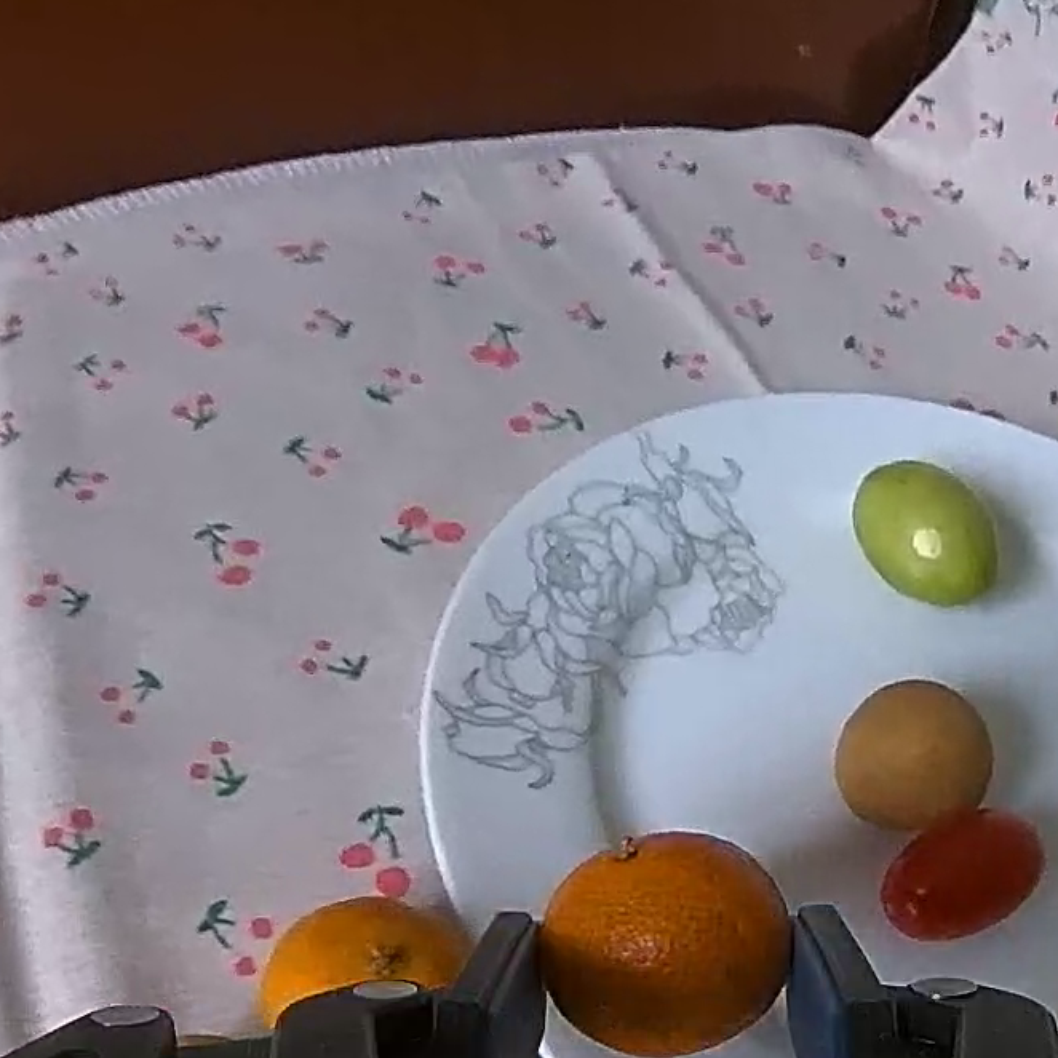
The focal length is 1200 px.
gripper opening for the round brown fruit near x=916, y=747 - 29 millimetres
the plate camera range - 240 millimetres
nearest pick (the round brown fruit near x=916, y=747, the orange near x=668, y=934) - The orange
